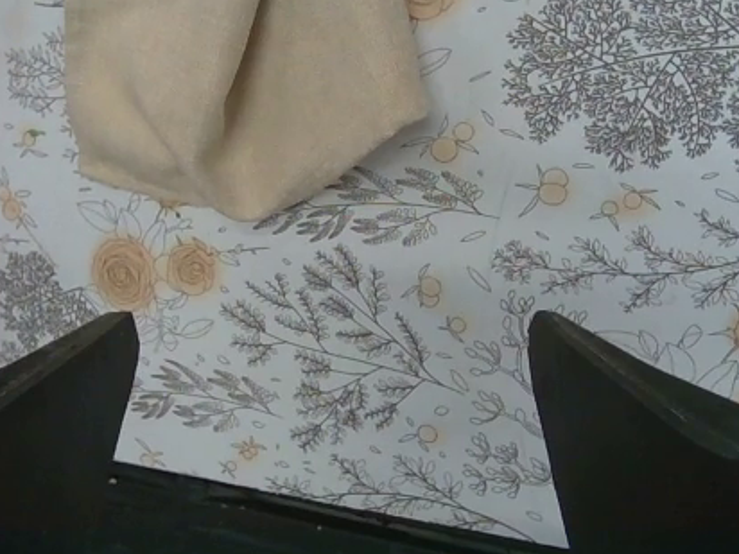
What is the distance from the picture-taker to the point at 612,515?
0.355 ft

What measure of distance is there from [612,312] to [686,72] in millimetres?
97

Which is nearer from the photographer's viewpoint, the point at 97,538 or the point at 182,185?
the point at 182,185

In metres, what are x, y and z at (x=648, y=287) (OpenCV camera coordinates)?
(0.110, 0.004, 0.284)

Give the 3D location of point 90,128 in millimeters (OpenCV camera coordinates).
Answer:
(-137, -73, 335)

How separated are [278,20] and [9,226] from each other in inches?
7.96

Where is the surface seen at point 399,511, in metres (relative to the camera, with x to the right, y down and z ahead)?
(0.014, 0.112, 0.344)

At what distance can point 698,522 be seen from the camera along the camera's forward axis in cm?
8.3

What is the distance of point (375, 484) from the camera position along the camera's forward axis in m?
0.344

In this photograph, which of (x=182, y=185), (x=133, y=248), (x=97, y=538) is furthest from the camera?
(x=97, y=538)

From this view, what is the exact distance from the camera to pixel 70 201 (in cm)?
36.0

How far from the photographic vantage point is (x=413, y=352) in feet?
1.056

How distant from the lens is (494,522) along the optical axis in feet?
1.082

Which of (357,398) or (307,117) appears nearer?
(307,117)

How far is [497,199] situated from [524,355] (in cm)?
6.8

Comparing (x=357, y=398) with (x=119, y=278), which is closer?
(x=357, y=398)

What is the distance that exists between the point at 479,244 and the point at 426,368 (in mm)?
62

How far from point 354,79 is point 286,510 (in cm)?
21.9

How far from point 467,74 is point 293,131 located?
75 millimetres

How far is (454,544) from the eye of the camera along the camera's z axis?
0.337 meters

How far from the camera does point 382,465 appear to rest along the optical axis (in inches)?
13.41

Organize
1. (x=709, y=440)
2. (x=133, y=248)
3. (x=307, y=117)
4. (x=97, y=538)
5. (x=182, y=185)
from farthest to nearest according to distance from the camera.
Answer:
(x=97, y=538), (x=133, y=248), (x=182, y=185), (x=307, y=117), (x=709, y=440)

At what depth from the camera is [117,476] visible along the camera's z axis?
1.288ft
